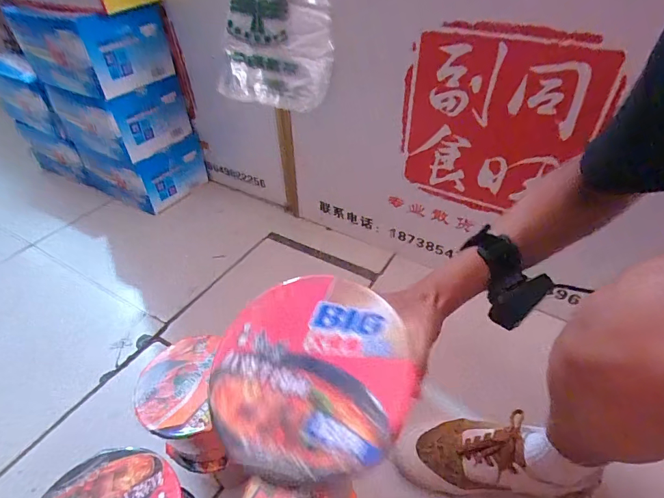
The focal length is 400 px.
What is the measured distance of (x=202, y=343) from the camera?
52.2cm

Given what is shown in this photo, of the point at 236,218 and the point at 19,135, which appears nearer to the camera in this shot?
the point at 236,218

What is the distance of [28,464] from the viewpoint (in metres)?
0.610

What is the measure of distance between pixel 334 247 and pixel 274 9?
1.753 ft

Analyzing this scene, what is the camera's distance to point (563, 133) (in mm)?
609

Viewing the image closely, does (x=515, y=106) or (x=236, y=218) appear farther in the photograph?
(x=236, y=218)

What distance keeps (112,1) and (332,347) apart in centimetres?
92.6

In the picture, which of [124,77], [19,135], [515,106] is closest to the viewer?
[515,106]

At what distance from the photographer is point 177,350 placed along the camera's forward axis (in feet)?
1.687

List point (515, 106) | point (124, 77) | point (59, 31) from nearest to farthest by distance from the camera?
1. point (515, 106)
2. point (59, 31)
3. point (124, 77)

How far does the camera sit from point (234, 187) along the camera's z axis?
1.145m

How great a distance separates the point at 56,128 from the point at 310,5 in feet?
2.786

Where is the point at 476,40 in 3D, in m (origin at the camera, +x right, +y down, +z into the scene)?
(0.211, -0.304, 0.583)

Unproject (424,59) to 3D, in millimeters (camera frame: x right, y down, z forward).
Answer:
(148, -304, 638)

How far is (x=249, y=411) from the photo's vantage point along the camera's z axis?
0.270m

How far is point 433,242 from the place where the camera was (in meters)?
0.862

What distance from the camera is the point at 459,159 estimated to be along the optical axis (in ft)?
2.354

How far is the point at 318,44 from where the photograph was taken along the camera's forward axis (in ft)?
2.303

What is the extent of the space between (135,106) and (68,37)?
175mm

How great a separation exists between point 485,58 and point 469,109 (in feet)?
0.275

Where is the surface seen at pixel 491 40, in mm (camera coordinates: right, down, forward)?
(230, -300, 574)

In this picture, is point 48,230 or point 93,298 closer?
point 93,298

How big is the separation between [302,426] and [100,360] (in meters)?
0.661
